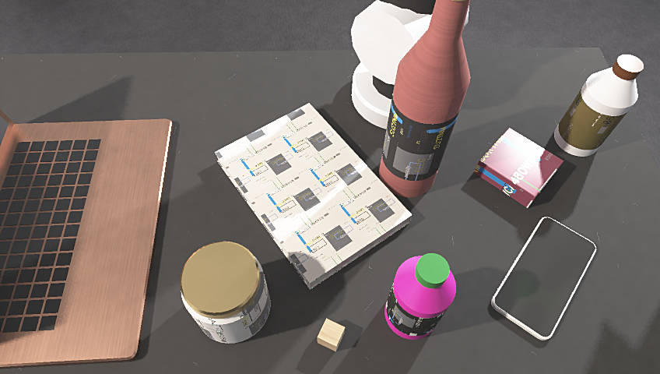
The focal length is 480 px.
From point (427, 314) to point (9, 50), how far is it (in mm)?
2174

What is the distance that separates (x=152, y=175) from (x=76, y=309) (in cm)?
18.7

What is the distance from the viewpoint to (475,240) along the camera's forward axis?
0.605 m

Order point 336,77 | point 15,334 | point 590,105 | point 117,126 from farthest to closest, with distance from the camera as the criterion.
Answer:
point 336,77 → point 117,126 → point 590,105 → point 15,334

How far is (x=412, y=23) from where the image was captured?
0.557 metres

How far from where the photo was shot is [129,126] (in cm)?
68.0

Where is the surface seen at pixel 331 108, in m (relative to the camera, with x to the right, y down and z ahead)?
(0.003, -0.117, 0.719)

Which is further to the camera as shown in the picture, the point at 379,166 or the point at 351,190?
the point at 379,166

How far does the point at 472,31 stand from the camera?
2079 millimetres

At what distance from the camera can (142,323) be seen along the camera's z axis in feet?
1.756

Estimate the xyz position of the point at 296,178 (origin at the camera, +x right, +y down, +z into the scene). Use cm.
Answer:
(-4.3, -1.2, 62.7)

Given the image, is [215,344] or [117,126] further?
[117,126]

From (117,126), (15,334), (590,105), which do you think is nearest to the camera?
(15,334)

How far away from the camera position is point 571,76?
763 millimetres

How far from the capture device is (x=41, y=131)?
26.49 inches

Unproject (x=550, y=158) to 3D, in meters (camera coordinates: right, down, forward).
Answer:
(0.293, -0.038, 0.640)

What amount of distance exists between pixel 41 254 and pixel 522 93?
0.699m

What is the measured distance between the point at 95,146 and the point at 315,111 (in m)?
0.307

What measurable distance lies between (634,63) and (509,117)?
0.177m

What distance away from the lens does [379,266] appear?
585mm

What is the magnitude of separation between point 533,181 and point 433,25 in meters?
0.282

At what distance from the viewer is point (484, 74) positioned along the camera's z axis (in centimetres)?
76.3

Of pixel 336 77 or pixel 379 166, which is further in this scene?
pixel 336 77
